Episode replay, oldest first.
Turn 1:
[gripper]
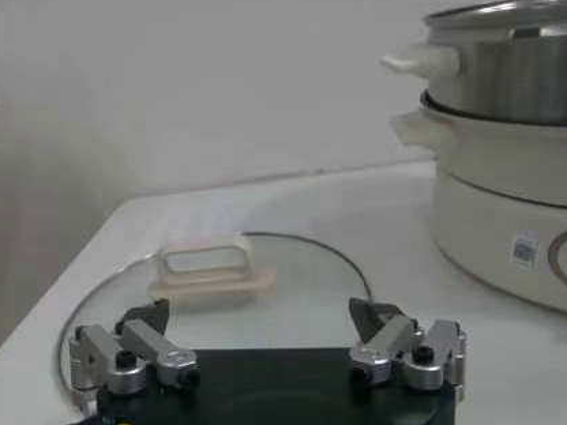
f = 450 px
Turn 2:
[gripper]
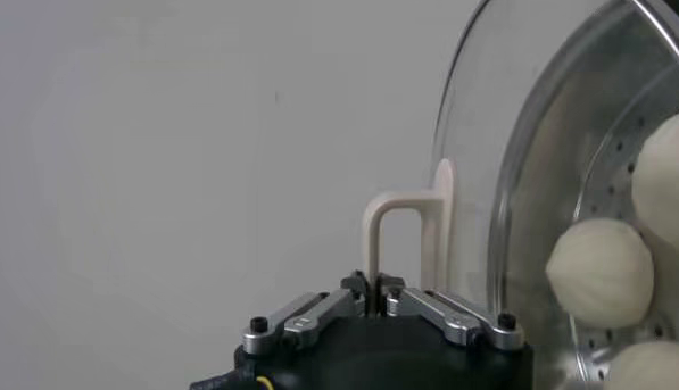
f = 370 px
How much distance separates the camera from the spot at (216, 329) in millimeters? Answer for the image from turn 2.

Approximately 514 millimeters.

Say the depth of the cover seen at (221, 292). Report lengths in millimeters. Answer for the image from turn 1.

Approximately 431 millimeters.

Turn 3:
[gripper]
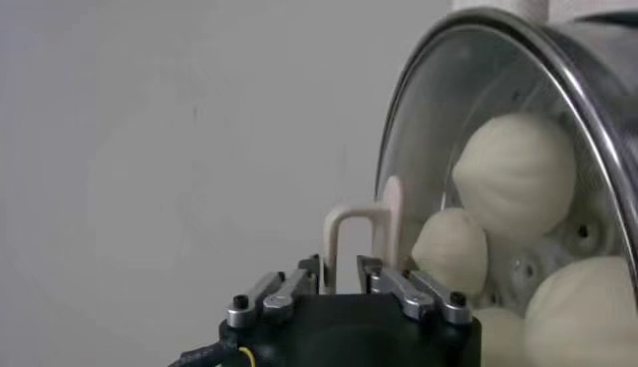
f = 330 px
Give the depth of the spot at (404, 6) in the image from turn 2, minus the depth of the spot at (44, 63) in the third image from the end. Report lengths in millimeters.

-180 millimeters.

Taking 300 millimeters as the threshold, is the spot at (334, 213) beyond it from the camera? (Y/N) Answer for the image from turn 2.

Y.

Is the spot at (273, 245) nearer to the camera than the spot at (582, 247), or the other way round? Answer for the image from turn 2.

The spot at (582, 247).

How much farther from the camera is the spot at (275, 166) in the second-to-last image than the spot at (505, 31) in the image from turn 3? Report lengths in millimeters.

367 millimeters.

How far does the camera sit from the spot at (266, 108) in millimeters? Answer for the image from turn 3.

Approximately 481 millimeters.

